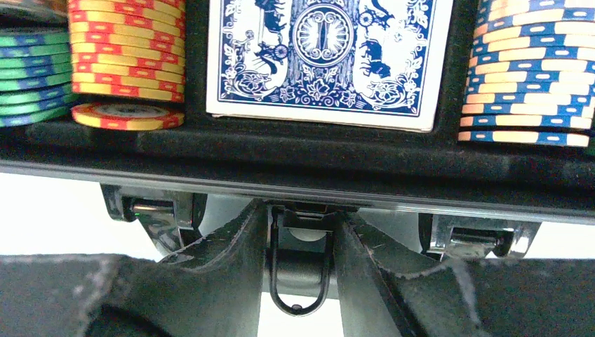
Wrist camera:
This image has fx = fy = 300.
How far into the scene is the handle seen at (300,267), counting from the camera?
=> It's roughly 124 millimetres from the lens.
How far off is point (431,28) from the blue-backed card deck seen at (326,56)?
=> Roughly 38 millimetres in a straight line.
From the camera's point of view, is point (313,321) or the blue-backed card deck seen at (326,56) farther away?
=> Point (313,321), I'd say.
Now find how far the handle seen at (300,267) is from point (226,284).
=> approx 66 millimetres
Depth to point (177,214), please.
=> I'd estimate 124 millimetres.
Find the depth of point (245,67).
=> The depth is 109 millimetres.
